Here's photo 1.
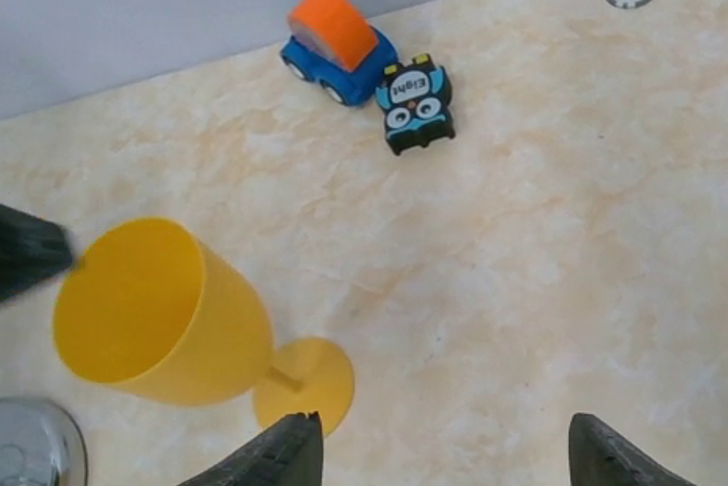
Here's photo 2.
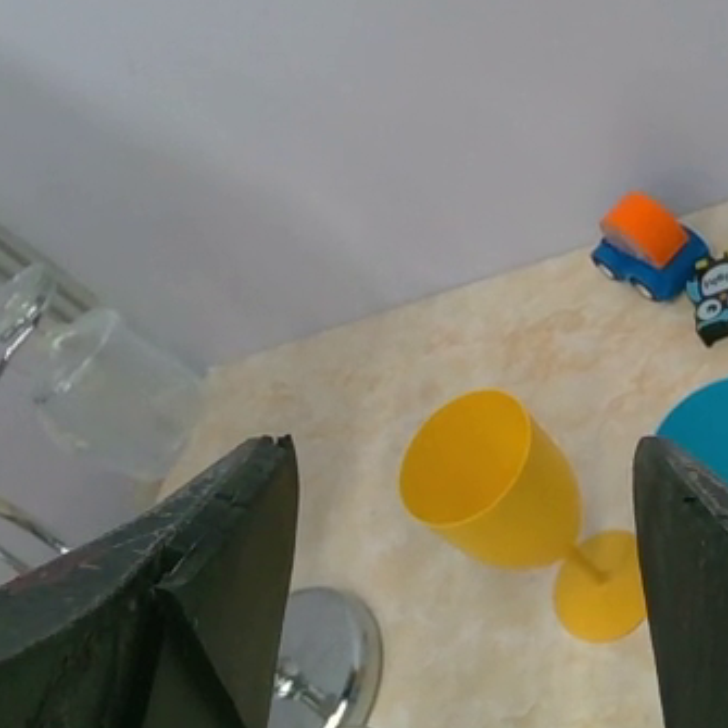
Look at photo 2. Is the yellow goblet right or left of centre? right
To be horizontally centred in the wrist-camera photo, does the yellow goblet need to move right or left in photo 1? right
